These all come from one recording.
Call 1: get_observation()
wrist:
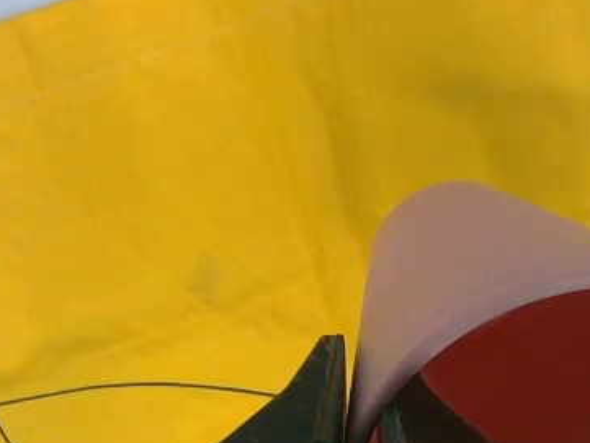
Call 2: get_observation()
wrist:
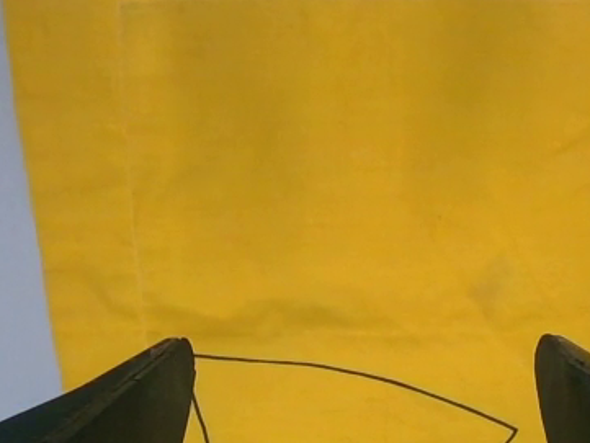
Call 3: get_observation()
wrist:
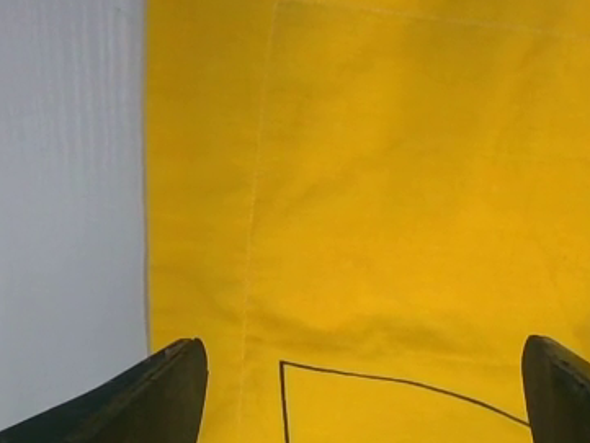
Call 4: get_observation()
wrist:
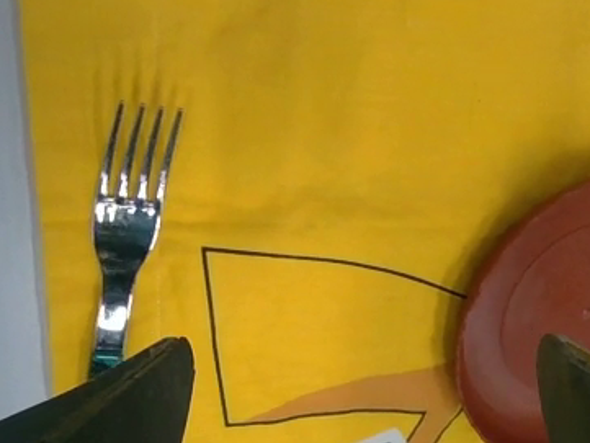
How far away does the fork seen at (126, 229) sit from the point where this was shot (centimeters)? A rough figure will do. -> 25
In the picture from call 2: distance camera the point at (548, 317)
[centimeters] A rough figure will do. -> 29
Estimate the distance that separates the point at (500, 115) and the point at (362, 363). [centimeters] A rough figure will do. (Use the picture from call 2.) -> 13
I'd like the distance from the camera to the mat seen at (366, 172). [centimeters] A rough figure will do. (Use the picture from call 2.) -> 28
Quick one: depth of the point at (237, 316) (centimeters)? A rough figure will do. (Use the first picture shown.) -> 36
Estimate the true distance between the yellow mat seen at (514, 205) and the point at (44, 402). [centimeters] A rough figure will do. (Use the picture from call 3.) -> 24
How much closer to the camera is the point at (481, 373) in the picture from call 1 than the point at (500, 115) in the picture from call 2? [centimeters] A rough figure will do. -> 9
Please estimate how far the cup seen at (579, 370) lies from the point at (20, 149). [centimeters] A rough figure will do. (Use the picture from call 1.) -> 32
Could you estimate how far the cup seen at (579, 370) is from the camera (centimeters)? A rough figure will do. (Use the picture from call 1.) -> 17
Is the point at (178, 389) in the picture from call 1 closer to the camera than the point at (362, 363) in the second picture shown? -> no
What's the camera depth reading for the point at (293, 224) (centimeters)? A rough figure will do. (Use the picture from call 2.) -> 29
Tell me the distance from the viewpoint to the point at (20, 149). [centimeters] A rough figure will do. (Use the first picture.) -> 37
